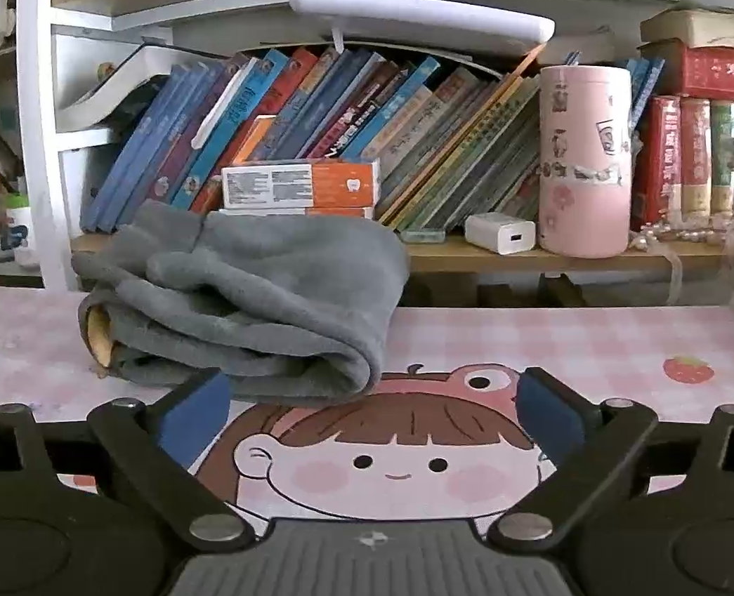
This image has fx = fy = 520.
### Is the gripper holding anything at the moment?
No, its jaws are open and empty.

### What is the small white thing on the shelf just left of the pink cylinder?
A charger plug

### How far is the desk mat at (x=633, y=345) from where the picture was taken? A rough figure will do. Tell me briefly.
I'd say 34 cm.

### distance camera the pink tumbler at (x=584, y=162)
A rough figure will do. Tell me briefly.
About 38 cm.

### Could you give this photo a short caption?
A folded grey cloth rests on a pink checked desk mat in front of a shelf of books.

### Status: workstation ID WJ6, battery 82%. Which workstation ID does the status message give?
WJ6

